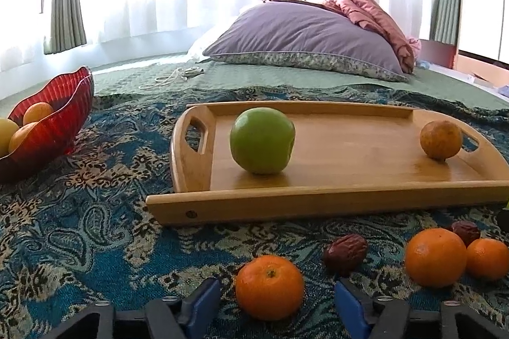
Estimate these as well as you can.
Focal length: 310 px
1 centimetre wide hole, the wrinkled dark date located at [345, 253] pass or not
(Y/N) N
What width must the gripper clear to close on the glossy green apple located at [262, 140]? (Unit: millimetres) 53 millimetres
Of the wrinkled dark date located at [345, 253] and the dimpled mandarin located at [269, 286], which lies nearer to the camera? The dimpled mandarin
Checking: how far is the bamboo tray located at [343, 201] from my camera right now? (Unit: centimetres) 22.1 centimetres
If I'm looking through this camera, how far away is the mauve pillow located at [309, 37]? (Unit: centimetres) 87.3 centimetres
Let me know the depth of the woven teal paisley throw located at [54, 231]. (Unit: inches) 8.1 inches
